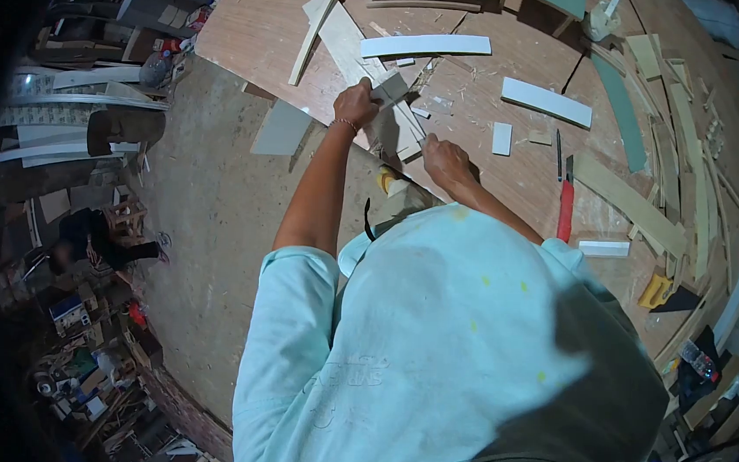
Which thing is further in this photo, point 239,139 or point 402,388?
point 239,139

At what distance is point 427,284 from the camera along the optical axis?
0.235 meters

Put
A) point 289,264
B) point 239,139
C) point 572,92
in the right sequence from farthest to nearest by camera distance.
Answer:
point 239,139 > point 572,92 > point 289,264

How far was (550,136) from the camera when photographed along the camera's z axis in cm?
41.3

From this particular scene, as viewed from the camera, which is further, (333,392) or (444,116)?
(444,116)

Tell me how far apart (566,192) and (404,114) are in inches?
13.88

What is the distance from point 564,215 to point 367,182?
3.213ft

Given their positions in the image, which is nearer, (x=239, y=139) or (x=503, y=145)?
(x=503, y=145)

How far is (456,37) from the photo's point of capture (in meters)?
0.416

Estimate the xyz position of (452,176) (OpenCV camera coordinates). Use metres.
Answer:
(0.128, -0.085, 0.396)

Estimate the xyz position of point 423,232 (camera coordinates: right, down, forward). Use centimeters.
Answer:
(6.0, 0.2, 29.6)

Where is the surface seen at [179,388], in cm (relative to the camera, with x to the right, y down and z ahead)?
(-248.6, 198.1, 233.3)

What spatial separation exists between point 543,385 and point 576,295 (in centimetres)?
9.3

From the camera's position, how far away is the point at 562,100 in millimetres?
374

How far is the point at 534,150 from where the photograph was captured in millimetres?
432

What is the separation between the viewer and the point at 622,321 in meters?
0.144

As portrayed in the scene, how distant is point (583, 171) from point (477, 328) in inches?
17.87

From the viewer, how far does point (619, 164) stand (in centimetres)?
37.4

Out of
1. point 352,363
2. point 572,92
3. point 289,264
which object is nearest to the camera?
point 352,363

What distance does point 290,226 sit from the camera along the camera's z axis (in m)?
0.283

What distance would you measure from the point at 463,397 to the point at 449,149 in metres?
0.363

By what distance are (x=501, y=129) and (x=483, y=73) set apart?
0.120 meters

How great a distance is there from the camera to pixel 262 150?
1.047 metres
